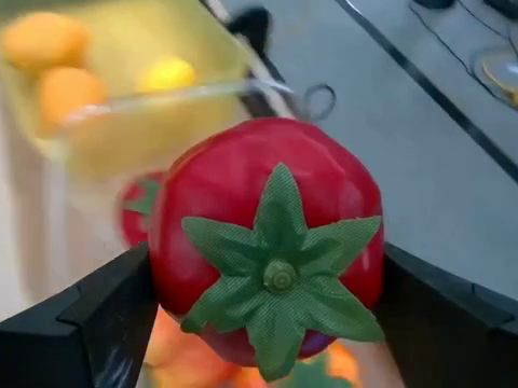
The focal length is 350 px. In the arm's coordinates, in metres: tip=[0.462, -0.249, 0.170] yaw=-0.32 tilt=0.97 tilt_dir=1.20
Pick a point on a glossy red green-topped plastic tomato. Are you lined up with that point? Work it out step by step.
Glossy red green-topped plastic tomato: pixel (264, 251)
Going straight down, the gripper lands at: (262, 256)
Offset right in the image ≈ -0.004 m
Offset up in the image ≈ -0.013 m
Image right, in the arm's axes = (cos(yaw), sin(yaw)) = (cos(-0.32), sin(-0.32)) = (0.949, -0.315)
Image up, in the arm's axes = (-sin(yaw), cos(yaw)) = (0.315, 0.949)
Move = offset right × image right + offset up × image up = -0.004 × (0.949, -0.315) + (-0.013) × (0.315, 0.949) = (-0.008, -0.011) m
New position = tip + move = (0.462, -0.249) + (-0.008, -0.011) = (0.454, -0.260) m
Length of the move = √((-0.008)² + (-0.011)²) = 0.014 m
Lined up (within 0.02 m)? 0.014 < 0.02, so yes
